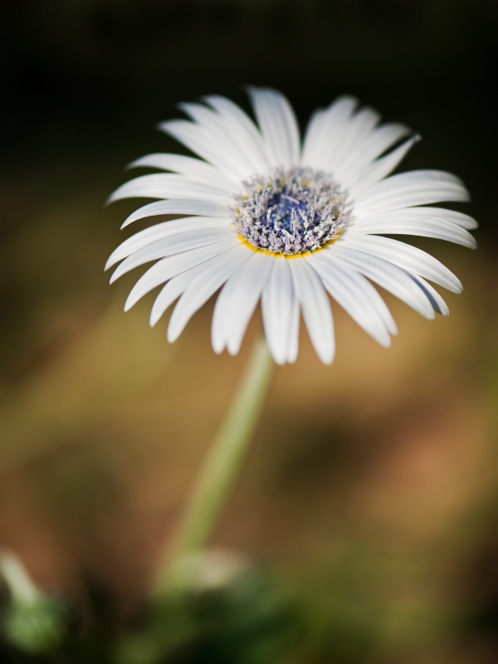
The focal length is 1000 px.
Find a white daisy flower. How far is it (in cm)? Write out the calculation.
Pixel: (289, 222)
Edges: (124, 222), (476, 225)
Size in the image = √((476 - 124)² + (225 - 222)²) = 352 px
True size ≈ 6.0 cm
Depth = focal length × true size / size in the image = 1000 × 6.0 / 352 = 17.0 cm
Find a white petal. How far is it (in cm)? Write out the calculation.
Pixel: (412, 226)
Edges: (354, 222), (474, 239)
Size in the image = √((474 - 354)² + (239 - 222)²) = 121 px
True size ≈ 2.0 cm
Depth = focal length × true size / size in the image = 1000 × 2.0 / 121 = 16.5 cm
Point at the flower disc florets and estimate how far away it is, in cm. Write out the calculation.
Pixel: (290, 211)
Edges: (231, 217), (345, 206)
Size in the image = √((345 - 231)² + (217 - 206)²) = 115 px
True size ≈ 2.0 cm
Depth = focal length × true size / size in the image = 1000 × 2.0 / 115 = 17.4 cm
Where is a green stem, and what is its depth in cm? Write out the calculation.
Pixel: (218, 471)
Edges: (158, 595), (266, 344)
Size in the image = √((266 - 158)² + (595 - 344)²) = 273 px
True size ≈ 5.1 cm
Depth = focal length × true size / size in the image = 1000 × 5.1 / 273 = 18.7 cm
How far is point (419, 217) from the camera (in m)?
0.165
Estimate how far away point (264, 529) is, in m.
0.245
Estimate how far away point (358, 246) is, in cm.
16.6
